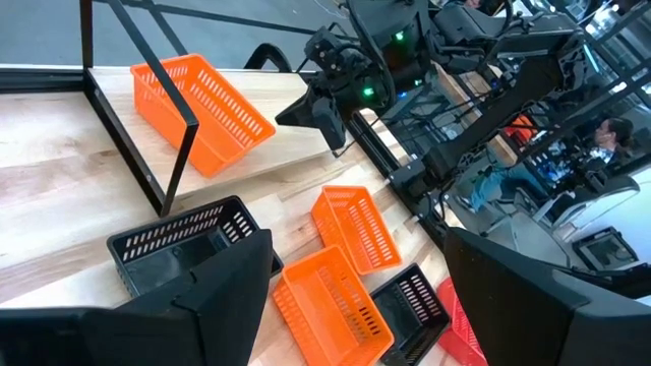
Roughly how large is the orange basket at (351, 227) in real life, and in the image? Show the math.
Physical size ≈ 16.6 cm
Edges: (331, 186), (373, 271)
Apparent size = √((373 - 331)² + (271 - 186)²) = 95 px
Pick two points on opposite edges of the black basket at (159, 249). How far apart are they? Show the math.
Physical size ≈ 15.1 cm
Edges: (117, 270), (244, 206)
Apparent size = √((244 - 117)² + (270 - 206)²) = 142 px
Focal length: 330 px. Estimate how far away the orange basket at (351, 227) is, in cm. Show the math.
Depth = focal length × physical size / apparent size = 330 × 16.6 / 95 = 57.7 cm
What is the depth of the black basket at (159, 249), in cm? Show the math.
Depth = focal length × physical size / apparent size = 330 × 15.1 / 142 = 35.1 cm
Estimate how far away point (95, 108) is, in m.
0.422
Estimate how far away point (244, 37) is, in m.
2.386
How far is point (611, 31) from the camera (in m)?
3.112
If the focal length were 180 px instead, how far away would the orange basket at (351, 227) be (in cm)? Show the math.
Depth = focal length × physical size / apparent size = 180 × 16.6 / 95 = 31.5 cm
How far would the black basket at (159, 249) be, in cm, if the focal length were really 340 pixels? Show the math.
Depth = focal length × physical size / apparent size = 340 × 15.1 / 142 = 36.2 cm
